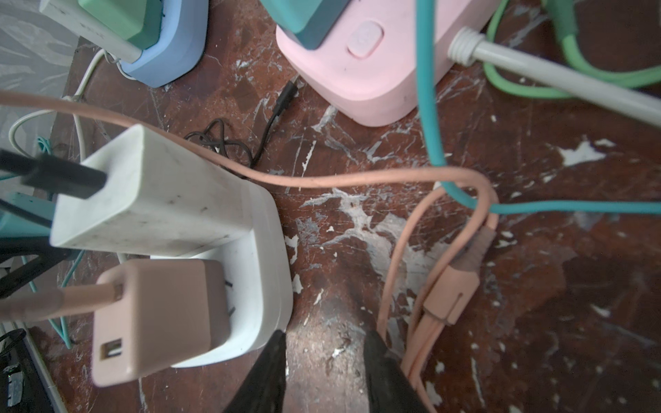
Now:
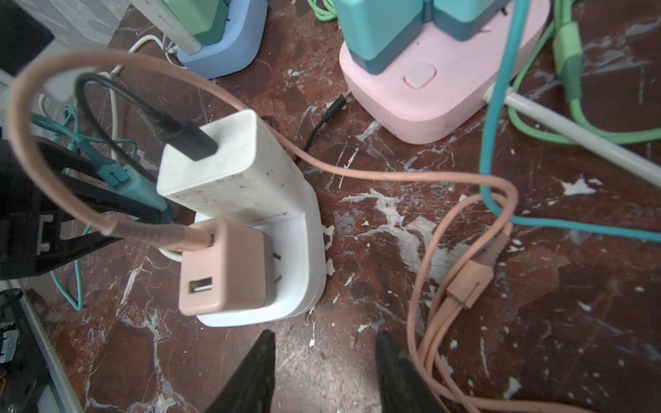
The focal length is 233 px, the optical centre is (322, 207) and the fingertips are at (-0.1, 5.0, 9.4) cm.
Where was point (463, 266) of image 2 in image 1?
[441, 273]
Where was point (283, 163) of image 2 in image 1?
[205, 180]
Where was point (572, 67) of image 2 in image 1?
out of view
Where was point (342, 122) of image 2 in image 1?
[296, 112]
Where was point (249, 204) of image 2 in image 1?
[173, 236]
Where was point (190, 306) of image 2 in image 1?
[103, 376]
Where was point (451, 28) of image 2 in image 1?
out of view
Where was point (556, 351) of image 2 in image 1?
[567, 371]
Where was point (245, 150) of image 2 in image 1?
[131, 179]
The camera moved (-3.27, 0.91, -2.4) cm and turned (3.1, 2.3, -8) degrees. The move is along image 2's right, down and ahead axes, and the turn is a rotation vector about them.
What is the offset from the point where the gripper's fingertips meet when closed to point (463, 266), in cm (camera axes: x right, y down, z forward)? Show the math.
In image 1: (441, 273)
Lens distortion: small
Corrected for the turn = (441, 273) rotated by (-3.1, -2.3, 8) degrees = (420, 301)
Disparity in x = 420 - 463 = -43 px
Pixels from centre = 420 - 322 = 98 px
Depth = (focal length * move right - pixels from centre * move ahead) / disparity = (233 * (-3.27) - 98 * (-2.4)) / (-43) = (-761.91 - (-235.2)) / (-43) = -526.71 / (-43) = 12.2 cm
Right of the camera ~ 7.4 cm
Down from the camera ~ 2.9 cm
Offset = (right, down, depth) - fingertips = (7.4, 2.9, 12.2) - (-0.1, 5.0, 9.4) = (7.5, -2.1, 2.8) cm
Between the fingers? no
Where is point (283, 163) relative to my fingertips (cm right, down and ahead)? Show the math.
In image 1: (205, 180)
Lens distortion: small
Corrected for the turn = (205, 180) rotated by (-3.1, -2.3, 8) degrees = (198, 175)
Disparity in x = 198 - 283 = -85 px
Pixels from centre = 198 - 322 = -124 px
Depth = (focal length * move right - pixels from centre * move ahead) / disparity = (233 * (-3.27) - (-124) * (-2.4)) / (-85) = (-761.91 - 297.6) / (-85) = -1059.51 / (-85) = 12.5 cm
Right of the camera ~ -2.1 cm
Down from the camera ~ -2.2 cm
Offset = (right, down, depth) - fingertips = (-2.1, -2.2, 12.5) - (-0.1, 5.0, 9.4) = (-2.0, -7.2, 3.1) cm
Between the fingers? no
